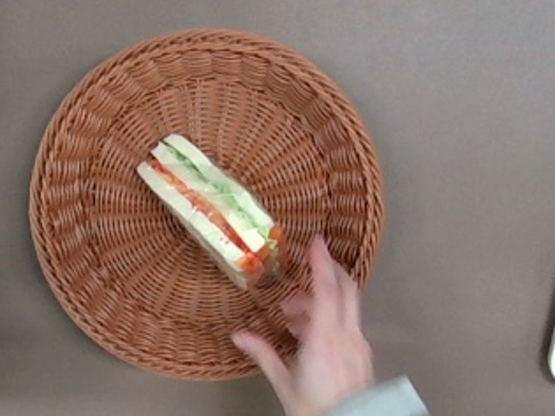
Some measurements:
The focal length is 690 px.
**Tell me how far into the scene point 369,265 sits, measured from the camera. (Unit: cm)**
59.4 cm

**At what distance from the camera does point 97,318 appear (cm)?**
57.9 cm

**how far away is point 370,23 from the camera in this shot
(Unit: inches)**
24.2 in

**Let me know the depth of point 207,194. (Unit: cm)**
53.0 cm

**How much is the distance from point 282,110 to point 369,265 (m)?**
0.151 m

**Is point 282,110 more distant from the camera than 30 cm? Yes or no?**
yes

